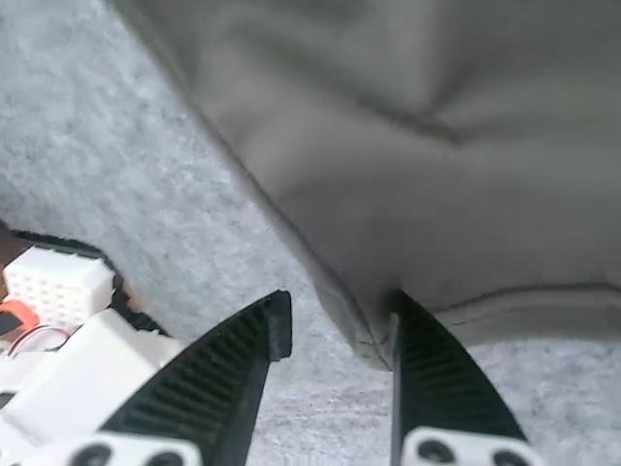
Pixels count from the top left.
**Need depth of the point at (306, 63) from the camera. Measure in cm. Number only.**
11.2

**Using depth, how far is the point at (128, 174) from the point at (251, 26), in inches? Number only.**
3.1

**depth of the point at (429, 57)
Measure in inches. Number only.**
3.9

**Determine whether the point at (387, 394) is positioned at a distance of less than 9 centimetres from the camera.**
no

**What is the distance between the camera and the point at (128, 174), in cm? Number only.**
16.1

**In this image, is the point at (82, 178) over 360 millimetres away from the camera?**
no

